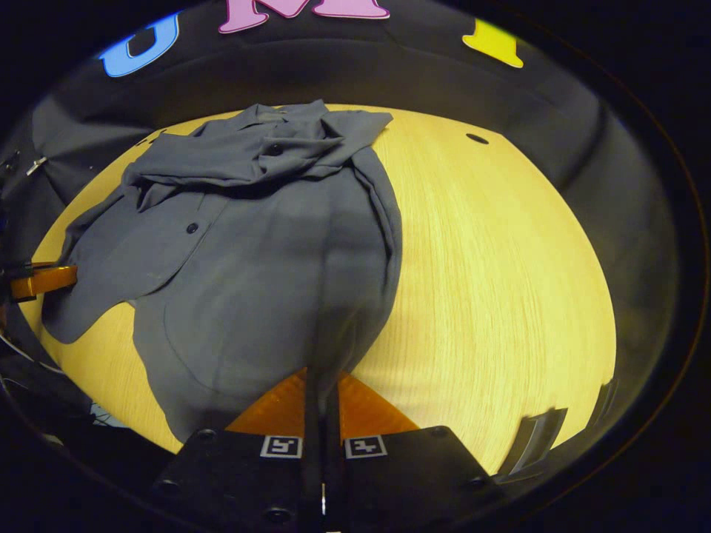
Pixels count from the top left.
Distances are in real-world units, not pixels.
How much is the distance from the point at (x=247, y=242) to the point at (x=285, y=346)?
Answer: 10.9 cm
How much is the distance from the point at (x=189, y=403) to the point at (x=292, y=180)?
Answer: 26.5 cm
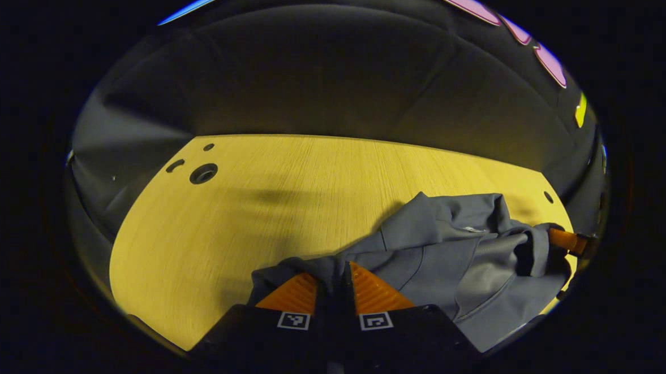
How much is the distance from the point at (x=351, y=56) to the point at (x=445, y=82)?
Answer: 12.9 cm
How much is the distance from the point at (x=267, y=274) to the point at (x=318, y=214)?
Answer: 9.4 cm
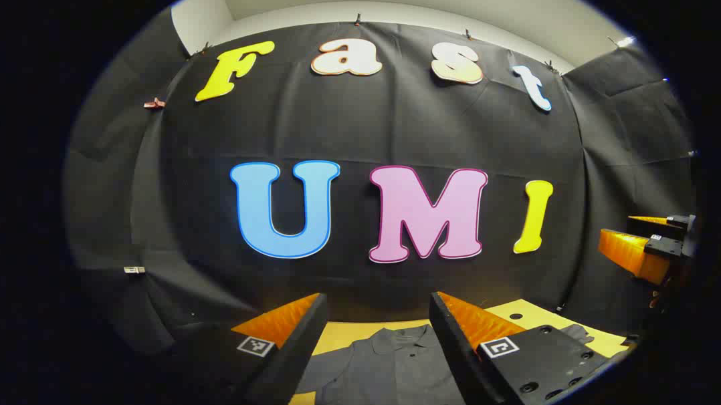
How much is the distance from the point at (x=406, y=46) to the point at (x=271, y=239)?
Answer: 88.9 cm
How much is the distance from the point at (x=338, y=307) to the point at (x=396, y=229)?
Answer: 36.5 cm
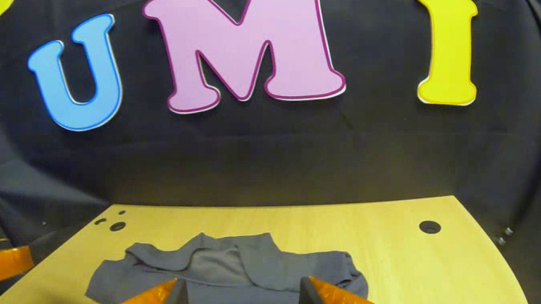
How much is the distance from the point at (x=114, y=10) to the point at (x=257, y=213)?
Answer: 65.1 cm
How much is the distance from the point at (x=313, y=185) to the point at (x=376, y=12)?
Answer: 45.4 cm
